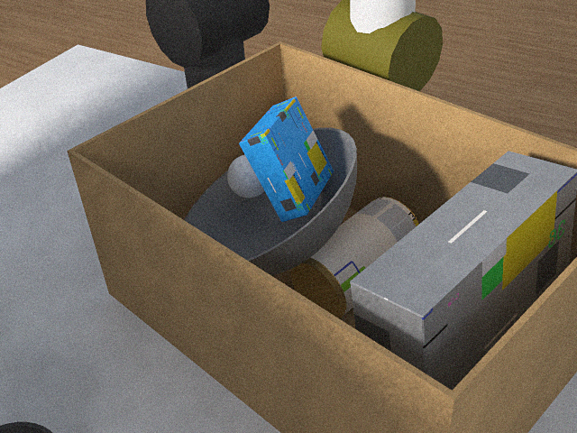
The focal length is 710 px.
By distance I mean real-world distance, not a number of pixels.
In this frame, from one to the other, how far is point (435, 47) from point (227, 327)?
357mm

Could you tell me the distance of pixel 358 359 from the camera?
0.429m

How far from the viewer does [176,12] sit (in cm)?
78.9

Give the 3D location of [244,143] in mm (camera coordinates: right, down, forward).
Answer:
(-37, -61, 592)

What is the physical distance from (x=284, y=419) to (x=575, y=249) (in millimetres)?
279

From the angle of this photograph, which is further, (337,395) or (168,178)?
(168,178)

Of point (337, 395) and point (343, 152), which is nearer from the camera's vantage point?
point (337, 395)

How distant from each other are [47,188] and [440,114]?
1.574ft

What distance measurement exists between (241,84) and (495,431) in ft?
1.332

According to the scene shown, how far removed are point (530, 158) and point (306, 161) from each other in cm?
18.7

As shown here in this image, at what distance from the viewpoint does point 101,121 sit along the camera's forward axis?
96.3 cm

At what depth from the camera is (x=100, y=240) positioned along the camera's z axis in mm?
642

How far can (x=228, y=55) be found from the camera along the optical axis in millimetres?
840

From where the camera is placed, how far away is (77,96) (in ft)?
3.359

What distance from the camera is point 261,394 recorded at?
1.825 ft

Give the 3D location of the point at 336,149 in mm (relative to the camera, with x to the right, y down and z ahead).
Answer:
(45, -63, 664)

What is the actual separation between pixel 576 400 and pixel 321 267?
9.07 inches

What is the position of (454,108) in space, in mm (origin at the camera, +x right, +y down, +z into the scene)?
(142, -92, 614)

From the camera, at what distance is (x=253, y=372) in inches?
21.50

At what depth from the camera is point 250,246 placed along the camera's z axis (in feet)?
2.241
